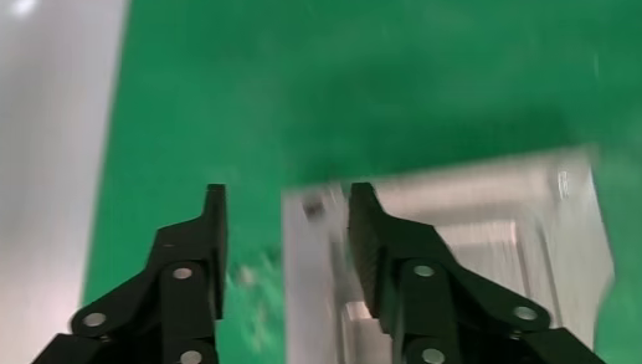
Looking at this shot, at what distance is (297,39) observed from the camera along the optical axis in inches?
10.88

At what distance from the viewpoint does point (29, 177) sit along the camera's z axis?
16.85 inches

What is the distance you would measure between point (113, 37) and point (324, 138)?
298mm

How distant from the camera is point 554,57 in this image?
0.784ft

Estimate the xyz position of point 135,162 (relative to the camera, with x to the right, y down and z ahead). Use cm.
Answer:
(-9.7, -1.0, 27.3)

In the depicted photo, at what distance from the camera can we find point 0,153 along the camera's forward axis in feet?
1.466

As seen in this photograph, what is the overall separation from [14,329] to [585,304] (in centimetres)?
37.9

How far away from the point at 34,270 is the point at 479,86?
347 millimetres

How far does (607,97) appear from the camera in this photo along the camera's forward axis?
22.8cm

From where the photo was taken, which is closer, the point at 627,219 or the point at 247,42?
the point at 627,219

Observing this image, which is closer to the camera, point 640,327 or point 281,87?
point 640,327

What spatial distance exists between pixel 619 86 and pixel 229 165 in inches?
6.56

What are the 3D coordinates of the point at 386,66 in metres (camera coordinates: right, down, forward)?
(0.029, -0.054, 0.258)

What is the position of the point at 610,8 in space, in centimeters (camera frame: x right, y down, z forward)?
(11.9, -7.2, 24.1)

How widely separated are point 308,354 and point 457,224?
76 millimetres

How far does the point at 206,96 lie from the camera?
0.277 meters

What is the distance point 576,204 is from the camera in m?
0.203

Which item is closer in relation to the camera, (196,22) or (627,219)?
(627,219)

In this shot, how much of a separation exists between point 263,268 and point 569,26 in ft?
0.544

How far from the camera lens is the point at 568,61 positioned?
237 millimetres

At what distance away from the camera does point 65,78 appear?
1.496ft
